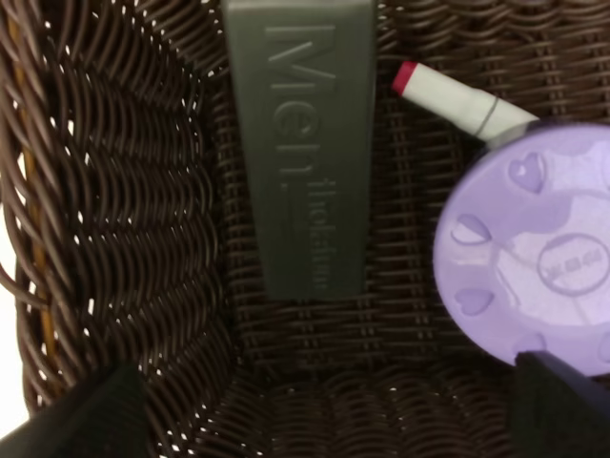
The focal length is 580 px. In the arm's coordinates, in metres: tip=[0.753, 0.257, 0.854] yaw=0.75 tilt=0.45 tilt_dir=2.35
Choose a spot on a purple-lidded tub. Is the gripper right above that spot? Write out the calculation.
Purple-lidded tub: at (521, 243)
Spot straight below the gripper: (320, 318)
Gap right in the image ≈ 0.057 m
Gap up in the image ≈ 0.029 m
Image right, in the arm's axes = (cos(yaw), sin(yaw)) = (cos(0.75), sin(0.75)) = (0.732, 0.682)
Image up, in the arm's axes = (-sin(yaw), cos(yaw)) = (-0.682, 0.732)
Move = gap right × image right + gap up × image up = 0.057 × (0.732, 0.682) + 0.029 × (-0.682, 0.732) = (0.022, 0.060) m
Target = tip + move = (0.753, 0.257) + (0.022, 0.060) = (0.775, 0.317) m
Length of the move = √(0.022² + 0.060²) = 0.064 m
Lined up (within 0.02 m)? 0.064 ≥ 0.02, so no
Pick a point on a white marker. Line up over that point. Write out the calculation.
White marker: at (477, 112)
Spot straight below the gripper: (320, 318)
Gap right in the image ≈ 0.058 m
Gap up in the image ≈ 0.078 m
Image right, in the arm's axes = (cos(yaw), sin(yaw)) = (cos(0.75), sin(0.75)) = (0.732, 0.682)
Image up, in the arm's axes = (-sin(yaw), cos(yaw)) = (-0.682, 0.732)
Move = gap right × image right + gap up × image up = 0.058 × (0.732, 0.682) + 0.078 × (-0.682, 0.732) = (-0.011, 0.097) m
Target = tip + move = (0.753, 0.257) + (-0.011, 0.097) = (0.742, 0.354) m
Length of the move = √((-0.011)² + 0.097²) = 0.098 m
Lined up before moving (within 0.02 m)? 0.098 ≥ 0.02, so no
